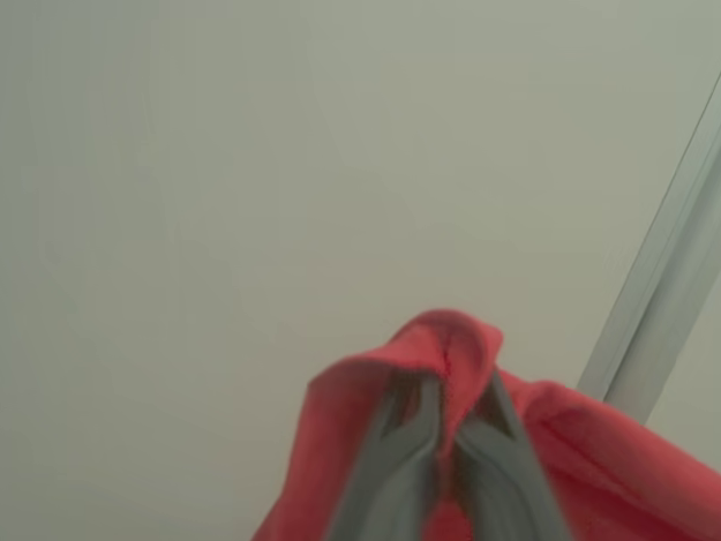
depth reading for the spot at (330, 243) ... 0.321 meters.
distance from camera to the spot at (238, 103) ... 0.305 meters.
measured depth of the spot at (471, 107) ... 0.315 meters.
